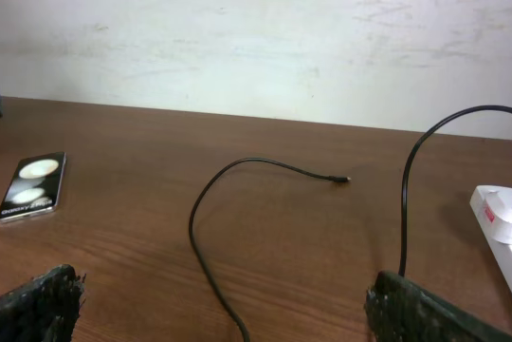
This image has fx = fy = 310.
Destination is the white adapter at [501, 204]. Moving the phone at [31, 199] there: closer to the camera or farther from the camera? Closer
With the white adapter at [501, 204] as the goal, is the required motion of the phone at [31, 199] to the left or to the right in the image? Right
